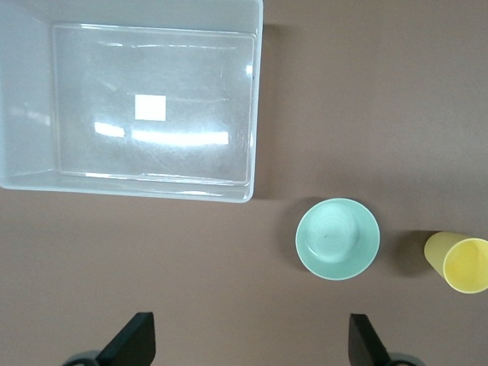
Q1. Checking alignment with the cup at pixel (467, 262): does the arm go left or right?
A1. right

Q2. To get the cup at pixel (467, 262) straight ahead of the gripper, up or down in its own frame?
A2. down

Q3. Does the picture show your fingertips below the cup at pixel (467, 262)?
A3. yes

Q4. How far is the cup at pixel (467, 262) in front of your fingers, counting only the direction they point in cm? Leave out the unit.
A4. 30.9

